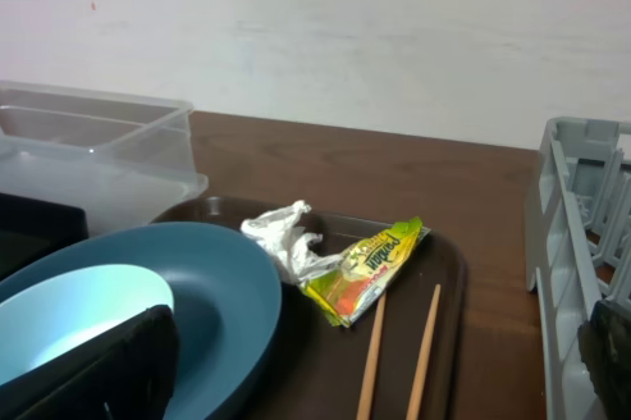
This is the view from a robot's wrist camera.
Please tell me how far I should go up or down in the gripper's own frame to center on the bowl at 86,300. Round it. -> You'd move 12 centimetres down.
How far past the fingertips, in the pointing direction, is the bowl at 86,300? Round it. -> Around 16 centimetres forward.
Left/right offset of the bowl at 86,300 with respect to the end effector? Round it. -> Roughly 20 centimetres to the left.
